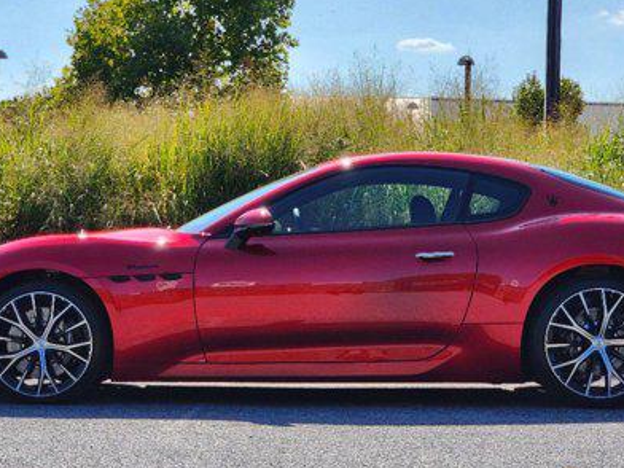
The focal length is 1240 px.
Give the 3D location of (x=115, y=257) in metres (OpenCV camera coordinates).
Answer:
(-1.04, 0.12, 6.55)

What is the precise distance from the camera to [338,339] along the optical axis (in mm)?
6419

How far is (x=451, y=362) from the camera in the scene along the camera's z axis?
21.1ft

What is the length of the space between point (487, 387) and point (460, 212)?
146 cm

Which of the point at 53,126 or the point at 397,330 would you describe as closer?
the point at 397,330

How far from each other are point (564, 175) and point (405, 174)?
91 centimetres

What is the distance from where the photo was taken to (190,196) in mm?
11141

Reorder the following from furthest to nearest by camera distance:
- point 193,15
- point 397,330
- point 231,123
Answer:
point 193,15 > point 231,123 > point 397,330

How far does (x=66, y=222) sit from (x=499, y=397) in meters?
4.92

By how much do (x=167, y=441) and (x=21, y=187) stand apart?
5.83 meters

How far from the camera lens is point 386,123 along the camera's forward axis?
12.6 m

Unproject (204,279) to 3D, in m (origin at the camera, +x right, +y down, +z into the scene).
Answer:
(-0.56, 0.23, 6.44)

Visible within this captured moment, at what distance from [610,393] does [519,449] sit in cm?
129

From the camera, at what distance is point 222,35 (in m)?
37.8

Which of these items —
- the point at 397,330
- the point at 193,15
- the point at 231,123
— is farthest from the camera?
the point at 193,15

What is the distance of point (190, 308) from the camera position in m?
6.43

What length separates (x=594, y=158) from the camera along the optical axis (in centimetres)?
1214

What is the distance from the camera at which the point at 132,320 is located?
646cm

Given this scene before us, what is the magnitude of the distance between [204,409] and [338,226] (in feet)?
3.91

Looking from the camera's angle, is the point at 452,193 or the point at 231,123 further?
the point at 231,123

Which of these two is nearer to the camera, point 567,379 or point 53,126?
point 567,379

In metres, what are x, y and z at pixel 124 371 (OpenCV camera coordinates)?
(-0.98, 0.72, 6.52)

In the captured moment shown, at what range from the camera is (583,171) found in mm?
11793
